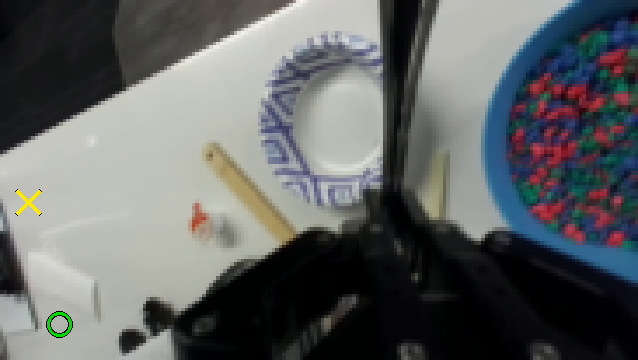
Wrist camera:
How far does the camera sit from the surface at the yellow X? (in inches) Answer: It's roughly 28.4 in from the lens.
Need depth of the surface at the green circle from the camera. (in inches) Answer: Depth: 28.8 in.
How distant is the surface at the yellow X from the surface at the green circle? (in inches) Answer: Estimated: 9.8 in.
